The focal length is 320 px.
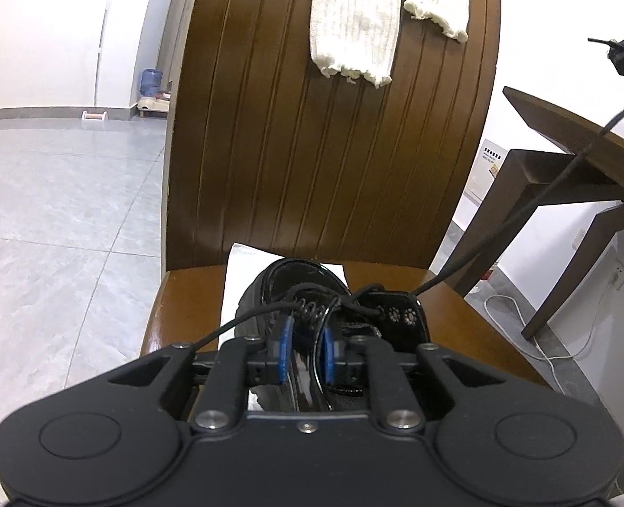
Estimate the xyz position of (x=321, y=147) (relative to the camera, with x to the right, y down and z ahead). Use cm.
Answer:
(1.1, -11.4, 34.0)

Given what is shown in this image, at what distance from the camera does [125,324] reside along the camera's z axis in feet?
2.684

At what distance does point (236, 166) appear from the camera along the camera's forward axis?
321 millimetres

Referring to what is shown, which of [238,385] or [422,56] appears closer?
[238,385]

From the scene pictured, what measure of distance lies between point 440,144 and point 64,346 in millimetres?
982

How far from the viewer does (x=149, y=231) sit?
1.264 m

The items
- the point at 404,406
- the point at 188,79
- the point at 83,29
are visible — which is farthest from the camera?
the point at 83,29

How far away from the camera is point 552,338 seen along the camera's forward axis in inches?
40.23

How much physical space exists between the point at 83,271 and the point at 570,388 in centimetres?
179.0

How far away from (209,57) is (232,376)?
282mm

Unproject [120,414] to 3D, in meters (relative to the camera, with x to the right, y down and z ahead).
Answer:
(-0.041, 0.034, 0.055)

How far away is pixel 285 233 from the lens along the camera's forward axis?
0.383 m

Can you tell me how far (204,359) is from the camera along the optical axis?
0.095m

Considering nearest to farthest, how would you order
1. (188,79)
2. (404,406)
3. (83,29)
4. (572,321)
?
(404,406) < (188,79) < (572,321) < (83,29)

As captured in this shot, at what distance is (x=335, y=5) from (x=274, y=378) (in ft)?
1.099

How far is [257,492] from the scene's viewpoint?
0.042 metres

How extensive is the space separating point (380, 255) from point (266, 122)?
230 mm

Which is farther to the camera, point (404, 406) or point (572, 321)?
point (572, 321)

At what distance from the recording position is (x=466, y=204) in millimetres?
1750

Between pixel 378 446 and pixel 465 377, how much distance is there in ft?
0.135

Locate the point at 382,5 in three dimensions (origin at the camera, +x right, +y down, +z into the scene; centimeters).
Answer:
(7.6, -26.8, 27.3)

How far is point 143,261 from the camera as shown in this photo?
1.088 m

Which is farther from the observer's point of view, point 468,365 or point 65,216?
point 65,216
